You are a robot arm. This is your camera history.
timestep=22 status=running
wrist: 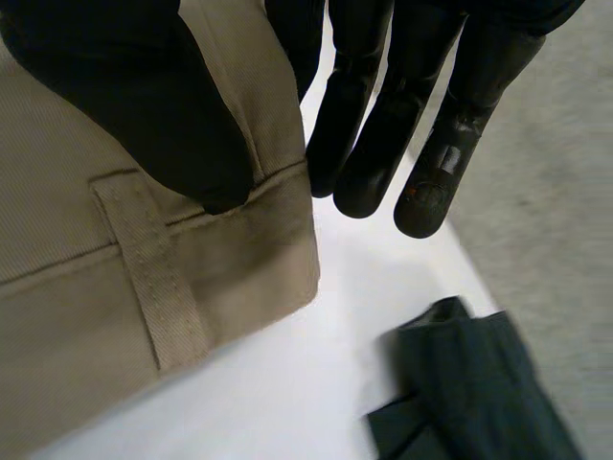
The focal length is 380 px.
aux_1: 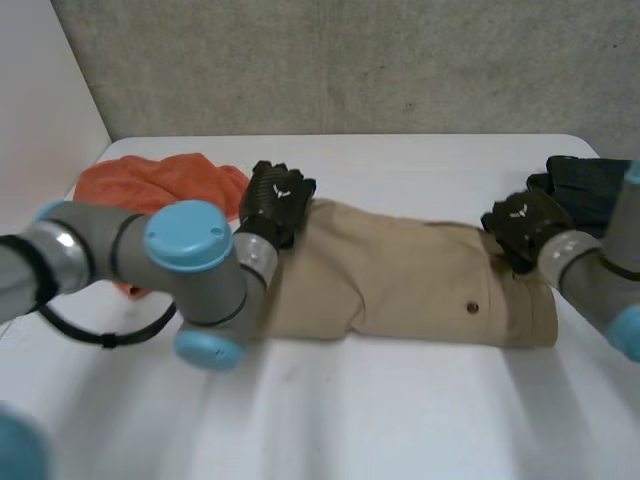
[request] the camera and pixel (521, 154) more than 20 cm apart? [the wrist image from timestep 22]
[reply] Yes.
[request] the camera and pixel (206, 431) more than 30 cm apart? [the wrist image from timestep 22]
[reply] No.
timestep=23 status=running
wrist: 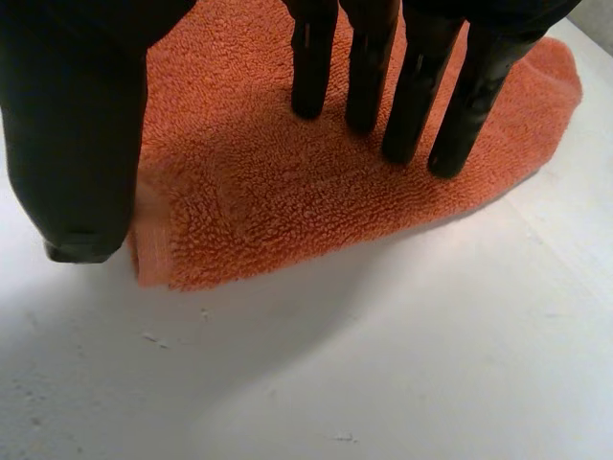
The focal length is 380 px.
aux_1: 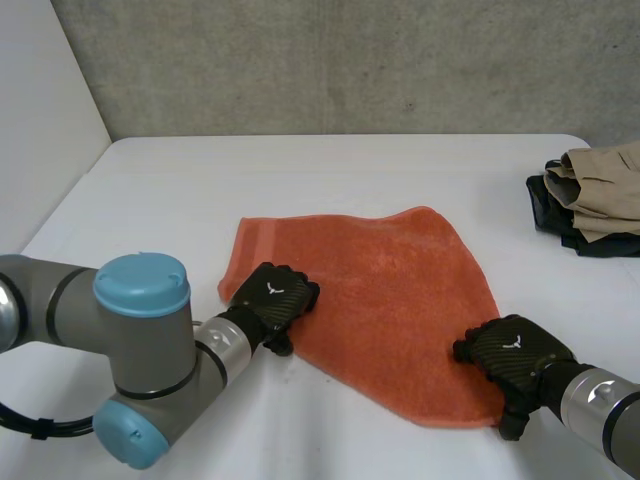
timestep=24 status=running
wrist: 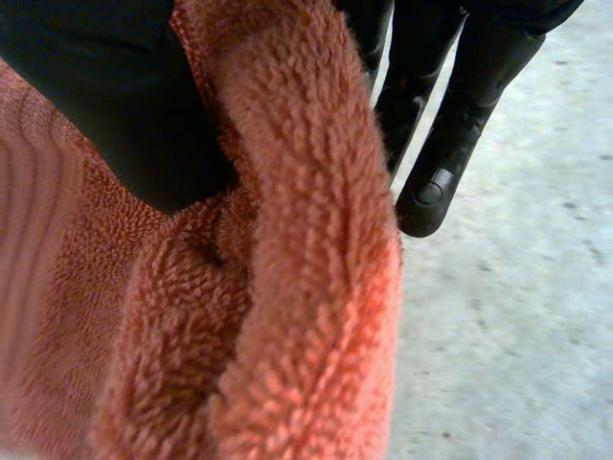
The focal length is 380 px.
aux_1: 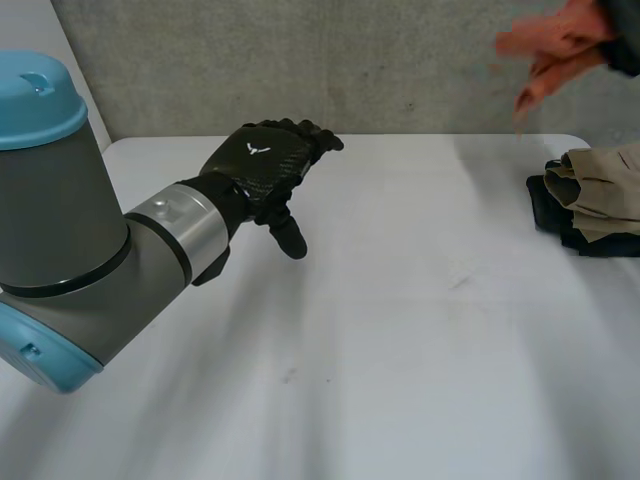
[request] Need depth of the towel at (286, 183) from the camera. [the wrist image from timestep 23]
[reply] 14.3 cm.
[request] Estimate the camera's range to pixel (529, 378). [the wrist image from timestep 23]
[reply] 15.3 cm.
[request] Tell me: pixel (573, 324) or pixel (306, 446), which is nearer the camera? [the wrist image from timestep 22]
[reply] Pixel (306, 446).
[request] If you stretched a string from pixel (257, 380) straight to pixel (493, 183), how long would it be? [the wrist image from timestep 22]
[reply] 48.9 cm.
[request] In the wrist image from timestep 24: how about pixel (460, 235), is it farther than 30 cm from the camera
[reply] Yes.
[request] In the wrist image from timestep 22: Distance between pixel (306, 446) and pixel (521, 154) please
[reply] 49.5 cm.
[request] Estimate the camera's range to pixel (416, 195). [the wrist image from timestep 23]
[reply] 17.2 cm.
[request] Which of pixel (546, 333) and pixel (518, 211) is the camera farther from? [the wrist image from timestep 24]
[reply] Pixel (518, 211).
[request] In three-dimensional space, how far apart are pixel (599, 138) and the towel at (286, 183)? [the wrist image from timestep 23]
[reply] 33.7 cm.
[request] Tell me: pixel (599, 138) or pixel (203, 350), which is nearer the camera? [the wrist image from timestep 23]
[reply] Pixel (203, 350).
